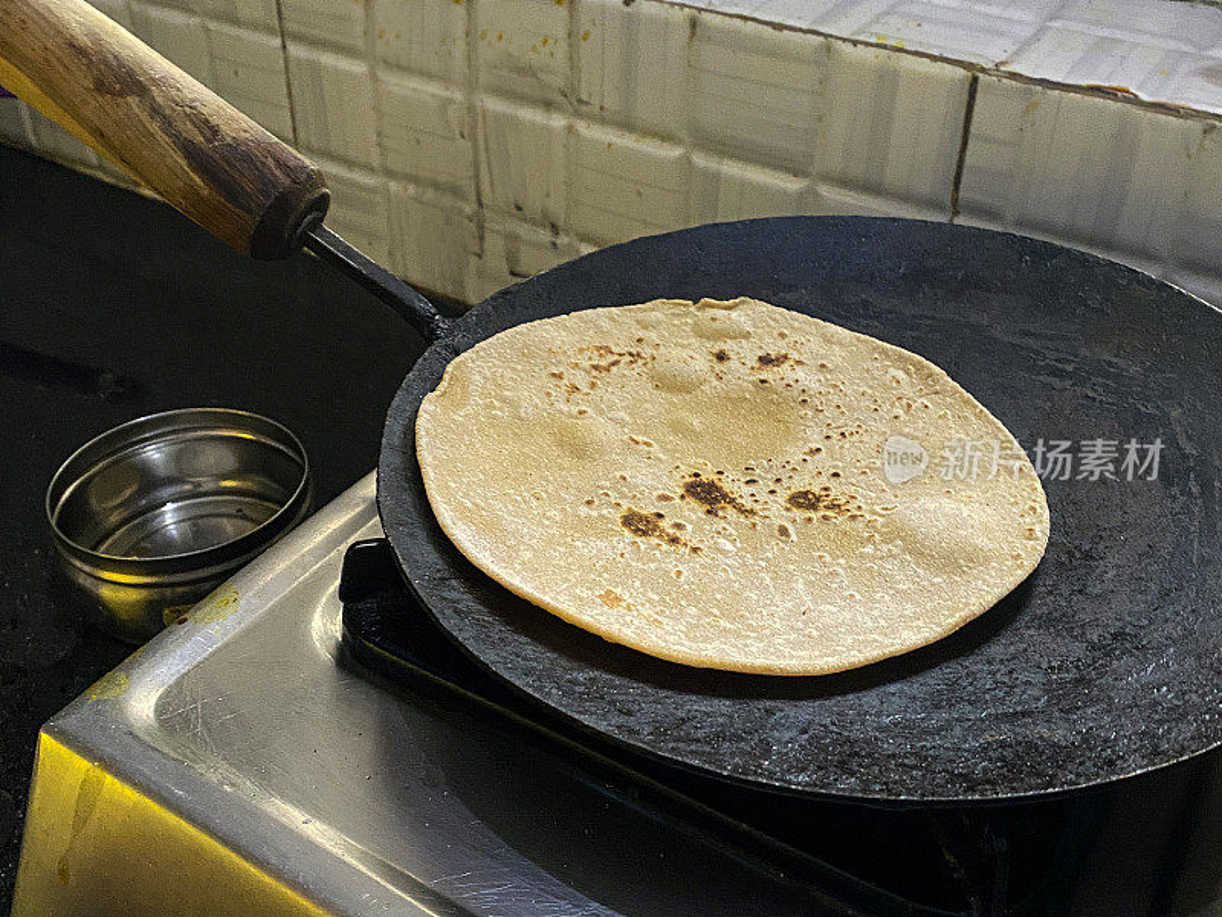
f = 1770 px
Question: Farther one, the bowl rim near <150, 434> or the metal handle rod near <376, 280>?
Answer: bowl rim

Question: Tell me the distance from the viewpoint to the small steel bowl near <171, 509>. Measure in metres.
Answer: 0.618

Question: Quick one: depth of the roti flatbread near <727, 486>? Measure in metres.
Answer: 0.472

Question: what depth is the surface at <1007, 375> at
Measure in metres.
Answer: 0.506

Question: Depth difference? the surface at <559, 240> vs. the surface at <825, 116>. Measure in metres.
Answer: 0.097

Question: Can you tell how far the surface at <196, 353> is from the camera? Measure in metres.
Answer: 0.726

